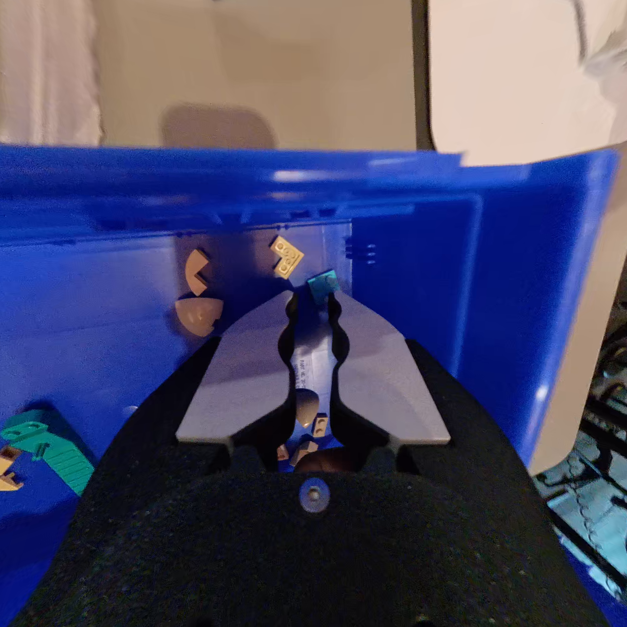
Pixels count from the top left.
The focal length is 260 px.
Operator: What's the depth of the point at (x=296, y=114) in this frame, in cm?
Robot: About 12.2 centimetres.
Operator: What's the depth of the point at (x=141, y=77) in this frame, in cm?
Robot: About 10.4 centimetres.
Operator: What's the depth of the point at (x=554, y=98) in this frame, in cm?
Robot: About 14.9 centimetres.
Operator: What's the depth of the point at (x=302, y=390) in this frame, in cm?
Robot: About 17.0 centimetres.
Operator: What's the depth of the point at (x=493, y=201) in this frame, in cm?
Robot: About 6.4 centimetres.
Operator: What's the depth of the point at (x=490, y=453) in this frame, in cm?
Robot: About 6.1 centimetres.
